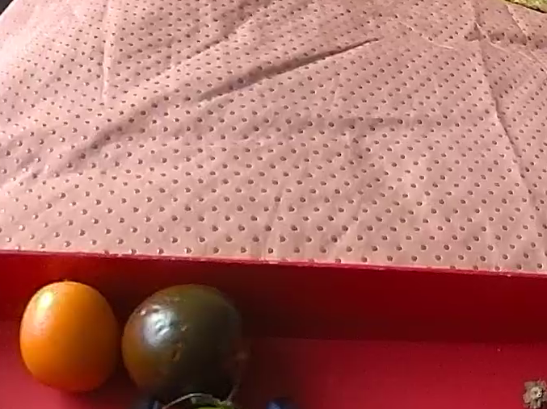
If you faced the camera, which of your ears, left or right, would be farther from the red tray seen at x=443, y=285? Right
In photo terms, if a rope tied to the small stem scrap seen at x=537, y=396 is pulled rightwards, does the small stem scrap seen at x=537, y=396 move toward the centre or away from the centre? Away from the centre
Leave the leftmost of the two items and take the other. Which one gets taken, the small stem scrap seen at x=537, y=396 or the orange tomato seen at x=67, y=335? The small stem scrap
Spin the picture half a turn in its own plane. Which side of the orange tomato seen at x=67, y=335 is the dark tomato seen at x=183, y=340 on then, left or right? Left
